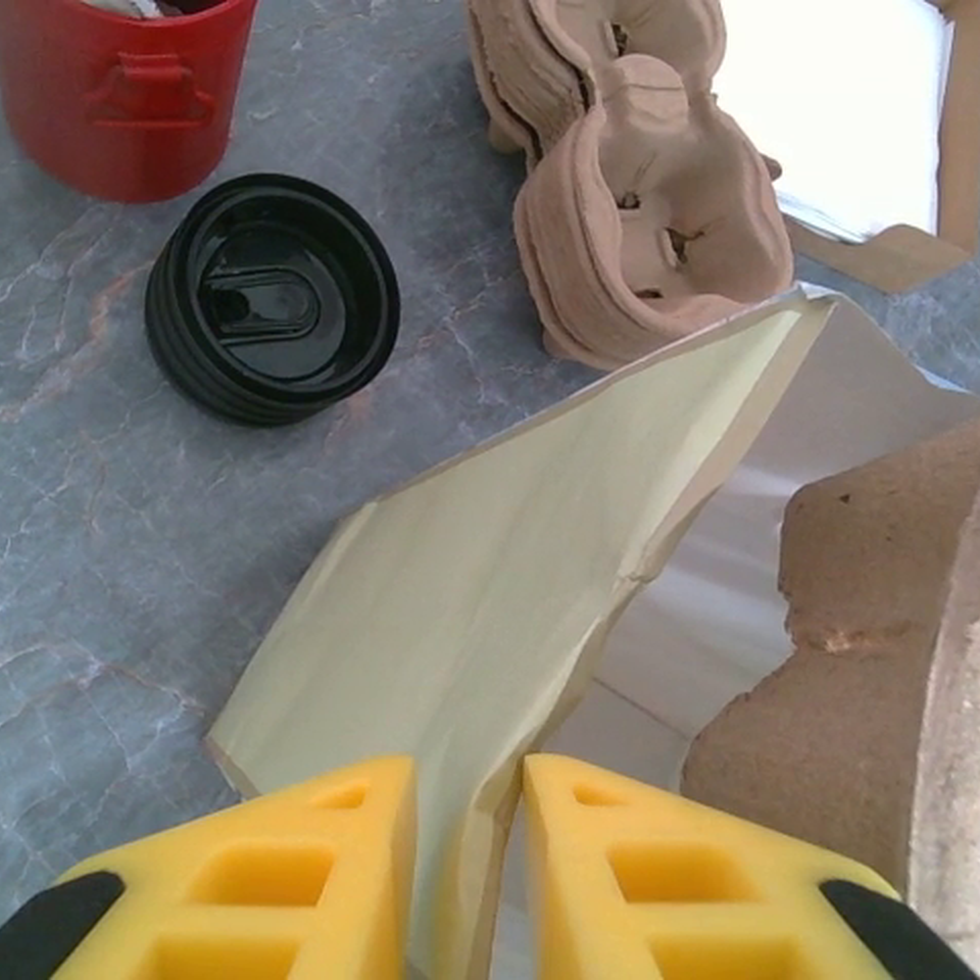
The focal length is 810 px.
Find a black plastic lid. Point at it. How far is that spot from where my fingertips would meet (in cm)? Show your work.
Where the fingertips would meet: at (467, 789), depth: about 9.4 cm
Black plastic lid: at (274, 290), depth: about 31.4 cm
Forward = object depth - fingertip depth = 31.4 - 9.4 = 22.0 cm
Right of the fingertips: about -7.3 cm
Down from the fingertips: about -11.3 cm
Total distance = sqrt(forward^2 + right^2 + down^2) = sqrt(22.0^2 + (-7.3)^2 + (-11.3)^2) = 25.8 cm
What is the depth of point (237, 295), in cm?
30.4
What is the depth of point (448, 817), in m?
0.11
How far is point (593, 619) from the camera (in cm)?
10.6
